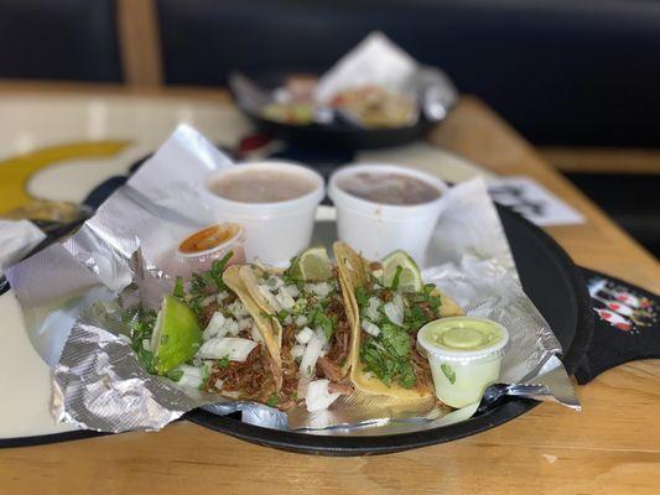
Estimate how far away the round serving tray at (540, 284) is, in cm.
36.5
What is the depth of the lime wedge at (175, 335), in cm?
33.1
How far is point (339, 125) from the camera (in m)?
0.679
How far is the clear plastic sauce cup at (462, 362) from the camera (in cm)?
33.0
